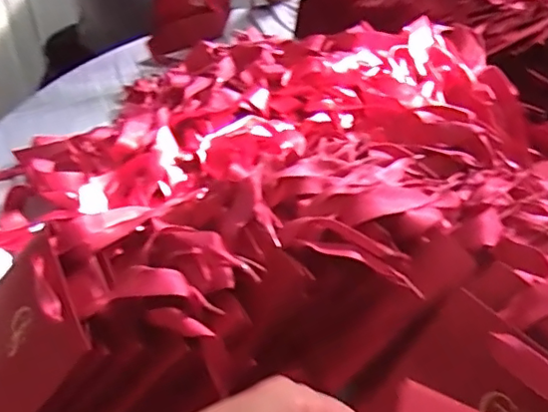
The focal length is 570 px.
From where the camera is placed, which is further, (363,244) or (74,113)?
(74,113)

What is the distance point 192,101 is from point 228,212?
26.1cm

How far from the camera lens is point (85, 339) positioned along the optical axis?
35.0cm

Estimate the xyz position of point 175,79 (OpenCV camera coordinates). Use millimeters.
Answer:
(-116, -151, 693)

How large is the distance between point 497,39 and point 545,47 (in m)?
0.064

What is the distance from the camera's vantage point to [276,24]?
1072 millimetres

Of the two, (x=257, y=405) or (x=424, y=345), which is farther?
(x=424, y=345)

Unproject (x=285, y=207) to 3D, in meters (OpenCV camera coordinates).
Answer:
(0.010, 0.001, 0.442)

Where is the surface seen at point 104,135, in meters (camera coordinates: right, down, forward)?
(-0.189, -0.080, 0.660)

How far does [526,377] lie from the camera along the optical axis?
33.7cm

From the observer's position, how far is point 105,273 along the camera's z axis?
41.7cm

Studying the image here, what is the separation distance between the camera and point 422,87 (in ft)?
1.889

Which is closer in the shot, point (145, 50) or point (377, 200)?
point (377, 200)

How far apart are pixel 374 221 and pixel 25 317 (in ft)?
0.819

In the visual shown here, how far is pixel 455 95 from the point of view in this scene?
1.901 ft

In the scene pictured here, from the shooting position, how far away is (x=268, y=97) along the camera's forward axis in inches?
23.28

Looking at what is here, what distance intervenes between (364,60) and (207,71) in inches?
7.60

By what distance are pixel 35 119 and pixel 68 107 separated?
4.6 cm

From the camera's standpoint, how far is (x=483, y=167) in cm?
48.1

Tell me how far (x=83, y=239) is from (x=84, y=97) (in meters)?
0.443

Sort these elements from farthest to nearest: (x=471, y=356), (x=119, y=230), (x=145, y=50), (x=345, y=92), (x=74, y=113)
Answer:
(x=145, y=50) → (x=74, y=113) → (x=345, y=92) → (x=119, y=230) → (x=471, y=356)

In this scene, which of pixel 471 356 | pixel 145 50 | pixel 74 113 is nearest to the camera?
pixel 471 356

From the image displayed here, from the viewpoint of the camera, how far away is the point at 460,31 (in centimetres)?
65.7
